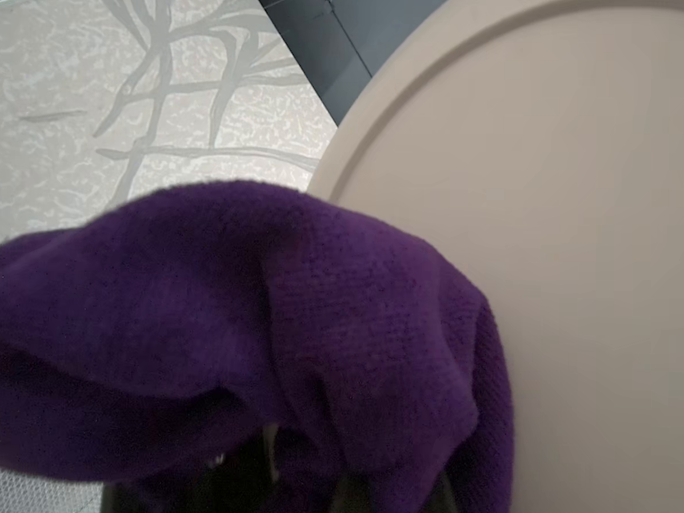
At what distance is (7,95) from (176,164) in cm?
21.1

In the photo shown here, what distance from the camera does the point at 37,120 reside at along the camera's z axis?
1.919 feet

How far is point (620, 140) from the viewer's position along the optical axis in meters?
0.076

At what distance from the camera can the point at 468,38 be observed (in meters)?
0.109

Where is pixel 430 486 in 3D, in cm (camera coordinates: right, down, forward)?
(1.7, 3.9, 7.1)

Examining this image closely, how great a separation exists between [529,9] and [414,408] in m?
0.100

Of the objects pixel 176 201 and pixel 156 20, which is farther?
pixel 156 20

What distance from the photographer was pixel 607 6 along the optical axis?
83 millimetres

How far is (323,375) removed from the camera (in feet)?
0.242

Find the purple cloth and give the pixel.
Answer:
(233, 323)

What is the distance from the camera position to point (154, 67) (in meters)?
0.643

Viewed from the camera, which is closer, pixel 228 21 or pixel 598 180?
pixel 598 180

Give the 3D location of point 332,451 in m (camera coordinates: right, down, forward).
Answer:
(-0.001, 0.036, 0.078)

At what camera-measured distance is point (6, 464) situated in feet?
0.282

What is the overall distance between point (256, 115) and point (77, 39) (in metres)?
0.261

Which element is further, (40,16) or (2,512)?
(40,16)

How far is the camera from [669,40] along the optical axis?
73 millimetres
